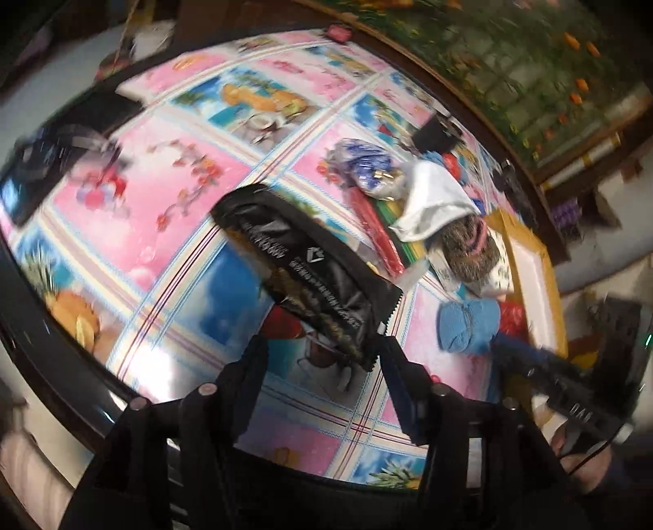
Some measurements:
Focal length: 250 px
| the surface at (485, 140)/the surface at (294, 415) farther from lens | The surface at (485, 140) |
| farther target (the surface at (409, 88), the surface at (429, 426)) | The surface at (409, 88) |
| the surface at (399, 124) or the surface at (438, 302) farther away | The surface at (399, 124) |
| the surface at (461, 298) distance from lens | 9.6 inches |
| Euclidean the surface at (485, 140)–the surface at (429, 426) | 57.9 inches |
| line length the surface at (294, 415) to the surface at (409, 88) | 25.7 inches |
